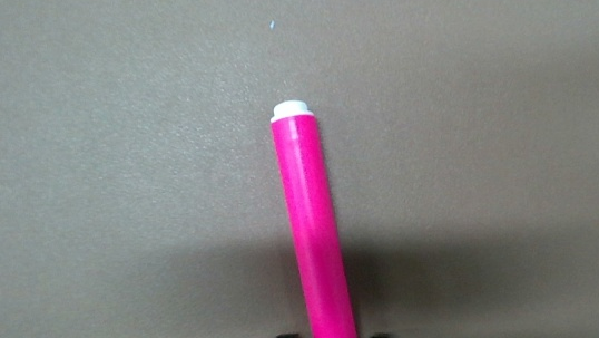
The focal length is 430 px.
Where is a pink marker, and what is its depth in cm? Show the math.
Pixel: (295, 131)
Endpoints: (301, 286), (344, 277)
Apparent size = sqrt((344 - 301)^2 + (286 - 277)^2) = 44 px
Real size ≈ 1.4 cm
Depth = focal length * real size / apparent size = 430 * 1.4 / 44 = 13.7 cm
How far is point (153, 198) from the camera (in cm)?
14.2
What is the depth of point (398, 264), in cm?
15.5
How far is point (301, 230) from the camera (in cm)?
14.1
